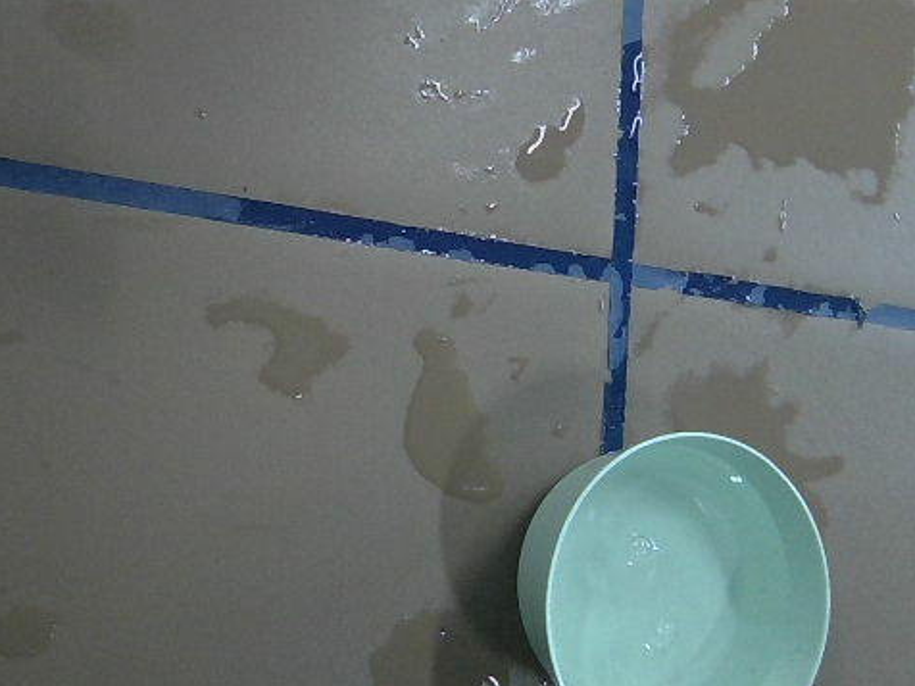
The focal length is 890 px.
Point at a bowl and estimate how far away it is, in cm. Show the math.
Pixel: (673, 573)
Edge pixels: (519, 591), (829, 591)
Size in pixels = 829 - 519 = 310 px
Real size ≈ 12.0 cm
Distance = focal length · real size / size in pixels = 890 · 12.0 / 310 = 34.5 cm
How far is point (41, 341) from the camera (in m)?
0.303
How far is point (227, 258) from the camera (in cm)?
32.5
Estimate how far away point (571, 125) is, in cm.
37.3
